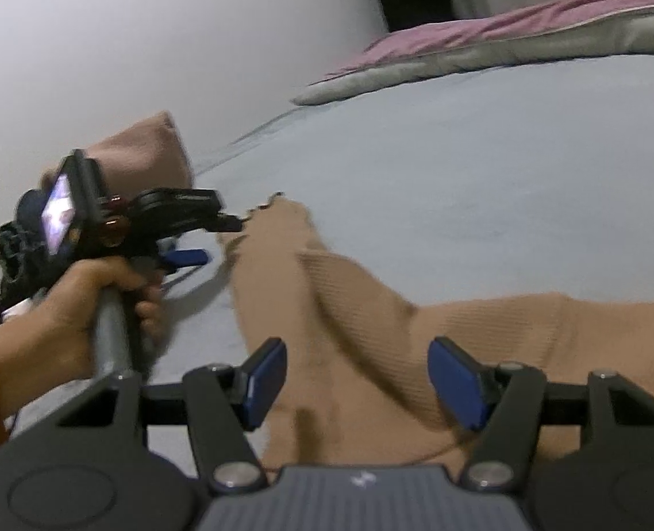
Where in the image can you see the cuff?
[275,208]

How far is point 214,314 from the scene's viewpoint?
0.334m

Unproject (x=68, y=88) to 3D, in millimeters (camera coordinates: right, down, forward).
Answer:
(-1030, -671, 1344)

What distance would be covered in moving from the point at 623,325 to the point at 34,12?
6.381ft

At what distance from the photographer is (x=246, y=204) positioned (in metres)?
0.571

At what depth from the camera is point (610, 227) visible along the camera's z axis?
21.8cm

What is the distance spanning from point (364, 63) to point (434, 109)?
52.7cm

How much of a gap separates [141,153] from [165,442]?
49.0 cm

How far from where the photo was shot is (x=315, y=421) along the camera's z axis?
0.555ft

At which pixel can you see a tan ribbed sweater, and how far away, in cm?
(554, 358), 15.3 cm

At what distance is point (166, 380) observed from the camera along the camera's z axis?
27.8 centimetres

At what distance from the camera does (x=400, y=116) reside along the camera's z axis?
0.665 metres

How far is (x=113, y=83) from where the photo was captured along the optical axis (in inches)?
57.30

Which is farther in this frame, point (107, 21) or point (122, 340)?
point (107, 21)

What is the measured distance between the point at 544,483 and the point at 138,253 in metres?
0.348

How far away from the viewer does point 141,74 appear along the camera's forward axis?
4.986 feet

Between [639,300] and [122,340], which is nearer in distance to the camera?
[639,300]

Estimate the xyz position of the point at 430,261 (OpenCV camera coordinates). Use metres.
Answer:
(0.067, -0.002, 0.274)

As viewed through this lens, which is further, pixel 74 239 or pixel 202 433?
pixel 74 239
